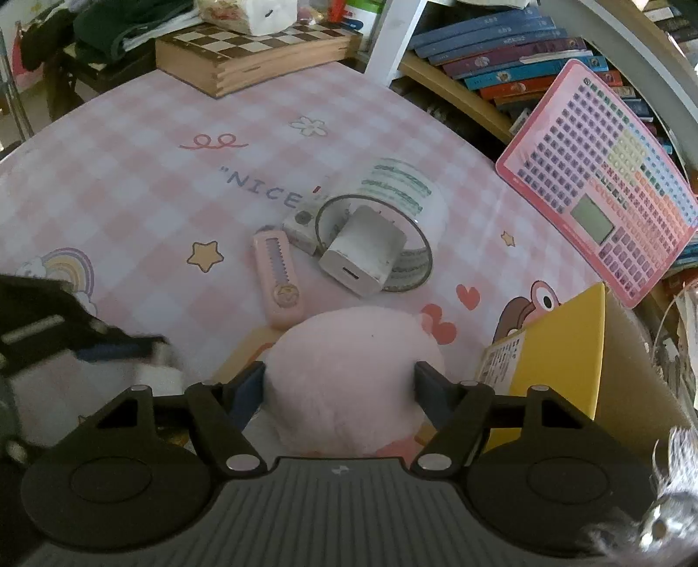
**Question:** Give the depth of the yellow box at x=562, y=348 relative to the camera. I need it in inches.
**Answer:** 5.8 inches

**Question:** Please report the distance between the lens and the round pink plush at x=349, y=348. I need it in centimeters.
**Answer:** 11.2 centimeters

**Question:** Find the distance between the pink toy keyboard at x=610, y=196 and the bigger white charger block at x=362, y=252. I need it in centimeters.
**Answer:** 38.1 centimeters

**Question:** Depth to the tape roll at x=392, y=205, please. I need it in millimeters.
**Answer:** 171 millimeters

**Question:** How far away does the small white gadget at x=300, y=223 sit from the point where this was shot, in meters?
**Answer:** 0.234 meters

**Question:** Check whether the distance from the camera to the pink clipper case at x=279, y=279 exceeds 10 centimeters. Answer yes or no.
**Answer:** yes

